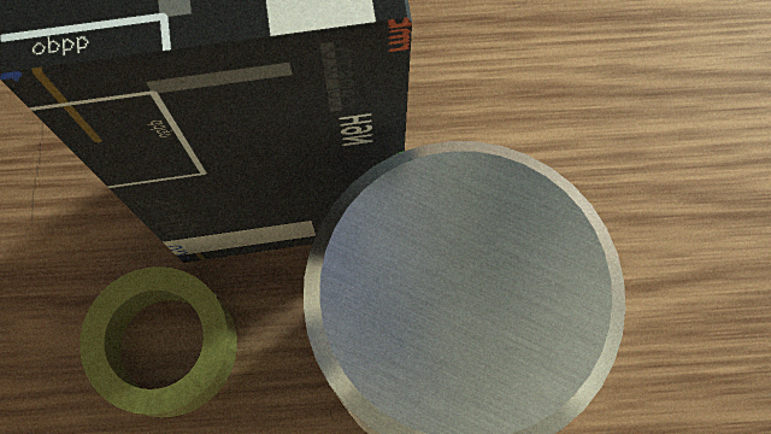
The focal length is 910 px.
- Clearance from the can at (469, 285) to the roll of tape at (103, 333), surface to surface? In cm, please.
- roughly 3.2cm
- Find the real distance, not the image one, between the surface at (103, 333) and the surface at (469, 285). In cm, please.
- roughly 14.3cm
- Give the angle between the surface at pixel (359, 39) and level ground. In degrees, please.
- roughly 90 degrees
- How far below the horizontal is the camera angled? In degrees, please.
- roughly 75 degrees
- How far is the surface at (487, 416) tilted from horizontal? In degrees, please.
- roughly 0 degrees
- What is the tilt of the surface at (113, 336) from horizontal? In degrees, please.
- roughly 90 degrees
